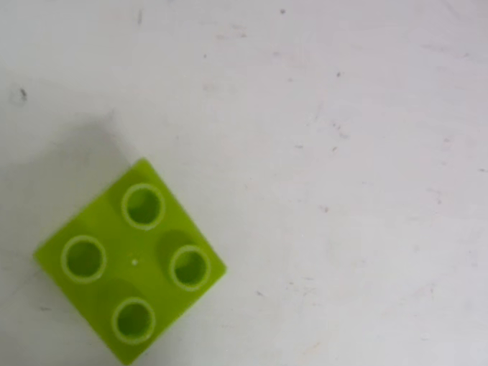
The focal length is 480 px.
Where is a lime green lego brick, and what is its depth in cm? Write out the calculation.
Pixel: (131, 264)
Edge pixels: (86, 205), (180, 315)
Size in pixels = sqrt((180 - 86)^2 + (315 - 205)^2) = 145 px
Physical size ≈ 3.1 cm
Depth = focal length * physical size / size in pixels = 480 * 3.1 / 145 = 10.3 cm
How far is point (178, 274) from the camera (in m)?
0.11
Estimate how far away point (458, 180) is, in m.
0.15
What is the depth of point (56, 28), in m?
0.12
